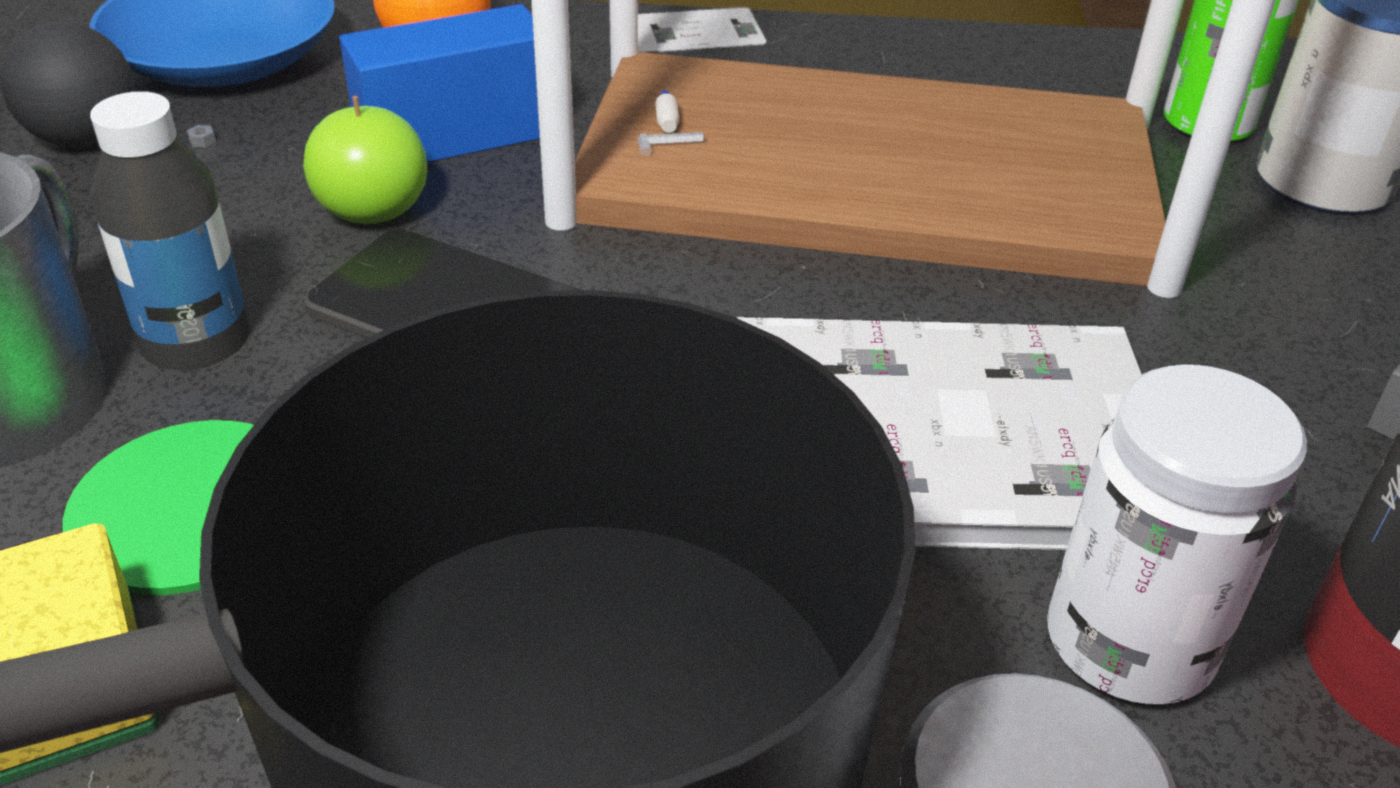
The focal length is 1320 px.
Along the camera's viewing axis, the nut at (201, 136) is 73.5 centimeters out.
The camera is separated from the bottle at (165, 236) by 54.8 centimeters.
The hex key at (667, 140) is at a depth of 71.8 centimeters.
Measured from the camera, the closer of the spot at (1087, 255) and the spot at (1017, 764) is the spot at (1017, 764).
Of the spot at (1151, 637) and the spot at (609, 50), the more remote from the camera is the spot at (609, 50).
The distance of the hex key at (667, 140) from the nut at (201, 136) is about 26.1 centimeters.
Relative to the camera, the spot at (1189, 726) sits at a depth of 46.0 centimeters.
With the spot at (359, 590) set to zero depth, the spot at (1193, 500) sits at -7.4 centimeters.
